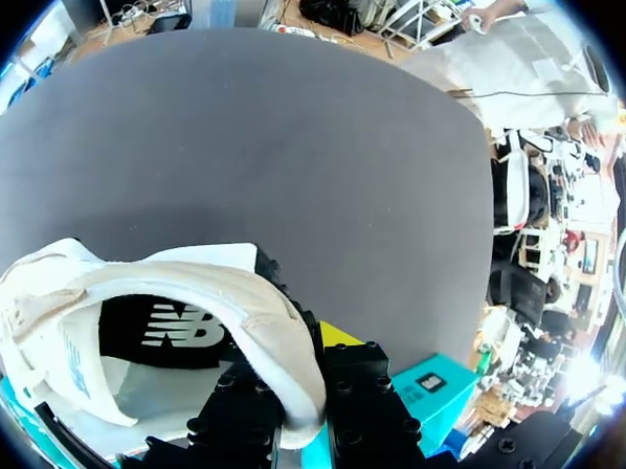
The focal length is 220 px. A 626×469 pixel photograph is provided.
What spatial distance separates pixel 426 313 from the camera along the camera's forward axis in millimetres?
394

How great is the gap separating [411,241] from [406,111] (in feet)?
0.805

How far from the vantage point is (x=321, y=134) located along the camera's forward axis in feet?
0.953

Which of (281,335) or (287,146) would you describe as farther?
(287,146)

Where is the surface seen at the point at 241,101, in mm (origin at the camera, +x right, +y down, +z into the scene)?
(-94, -180, 247)

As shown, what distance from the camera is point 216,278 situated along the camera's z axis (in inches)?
3.12

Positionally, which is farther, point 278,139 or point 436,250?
point 436,250

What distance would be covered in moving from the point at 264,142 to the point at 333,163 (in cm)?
9.9

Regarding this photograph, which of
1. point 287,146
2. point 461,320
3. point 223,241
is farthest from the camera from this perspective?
point 461,320

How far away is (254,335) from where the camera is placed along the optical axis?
67mm

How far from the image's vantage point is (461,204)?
41.8 cm

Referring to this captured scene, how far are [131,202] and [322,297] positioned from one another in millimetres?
290

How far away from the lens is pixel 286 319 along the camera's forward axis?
0.078 m

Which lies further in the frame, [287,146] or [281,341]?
[287,146]

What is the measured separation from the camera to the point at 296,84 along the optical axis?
0.891 feet

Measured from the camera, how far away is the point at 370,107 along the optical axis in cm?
31.8

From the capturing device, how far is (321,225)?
298 mm

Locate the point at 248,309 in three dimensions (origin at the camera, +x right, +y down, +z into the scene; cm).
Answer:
(-2.3, 2.7, 7.4)

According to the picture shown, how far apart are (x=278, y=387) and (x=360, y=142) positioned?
32.8cm

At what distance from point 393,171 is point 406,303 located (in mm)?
234

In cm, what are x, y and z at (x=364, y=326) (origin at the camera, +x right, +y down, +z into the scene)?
(8.6, 15.0, 33.6)

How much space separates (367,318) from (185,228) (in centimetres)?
30.1

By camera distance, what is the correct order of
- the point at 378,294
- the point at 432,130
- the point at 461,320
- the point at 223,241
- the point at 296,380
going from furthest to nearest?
the point at 461,320
the point at 432,130
the point at 378,294
the point at 223,241
the point at 296,380
